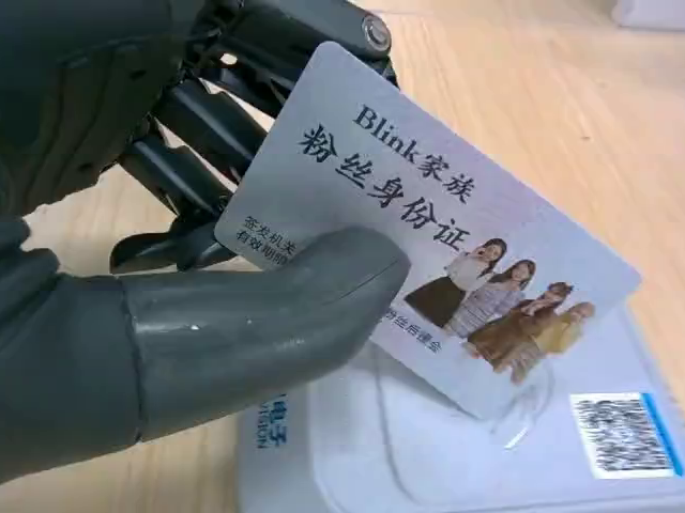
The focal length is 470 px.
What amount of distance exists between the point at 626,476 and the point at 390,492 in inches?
2.38

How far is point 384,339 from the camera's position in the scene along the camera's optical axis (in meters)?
0.120

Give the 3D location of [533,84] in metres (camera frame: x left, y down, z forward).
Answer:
(-0.114, -0.103, 0.274)

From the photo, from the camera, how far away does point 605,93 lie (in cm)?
28.0

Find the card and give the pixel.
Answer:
(439,226)

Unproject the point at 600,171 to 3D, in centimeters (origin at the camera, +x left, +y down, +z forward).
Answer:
(-13.0, -4.3, 22.9)

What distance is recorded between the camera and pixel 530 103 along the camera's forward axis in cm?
26.0

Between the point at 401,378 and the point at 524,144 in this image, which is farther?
the point at 524,144

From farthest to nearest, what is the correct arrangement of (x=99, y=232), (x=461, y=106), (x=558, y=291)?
1. (x=461, y=106)
2. (x=99, y=232)
3. (x=558, y=291)

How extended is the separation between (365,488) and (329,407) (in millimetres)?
22

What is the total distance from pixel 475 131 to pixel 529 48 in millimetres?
113

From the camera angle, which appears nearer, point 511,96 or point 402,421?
point 402,421

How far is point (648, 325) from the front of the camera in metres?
0.174

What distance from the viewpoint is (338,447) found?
11.6cm

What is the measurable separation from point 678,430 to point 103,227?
203 millimetres

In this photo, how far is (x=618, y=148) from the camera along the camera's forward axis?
24.5cm

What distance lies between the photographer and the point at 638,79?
296mm

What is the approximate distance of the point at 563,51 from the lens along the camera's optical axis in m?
0.306
